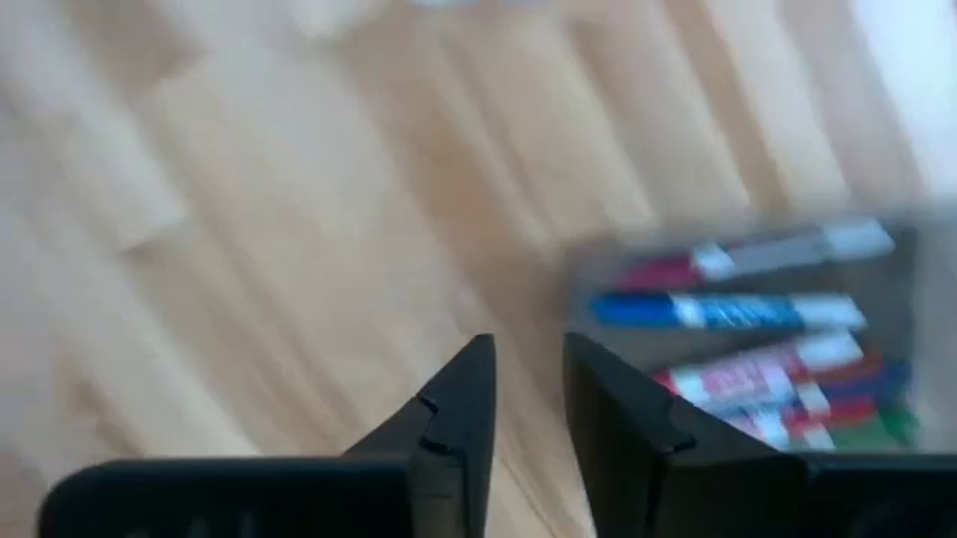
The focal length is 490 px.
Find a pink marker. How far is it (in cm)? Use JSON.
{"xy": [853, 239], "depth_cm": 22.7}
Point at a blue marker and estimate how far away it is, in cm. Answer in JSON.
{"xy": [660, 311], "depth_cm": 22.1}
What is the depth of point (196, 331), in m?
0.221
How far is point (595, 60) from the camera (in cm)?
20.7
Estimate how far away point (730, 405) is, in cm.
23.4
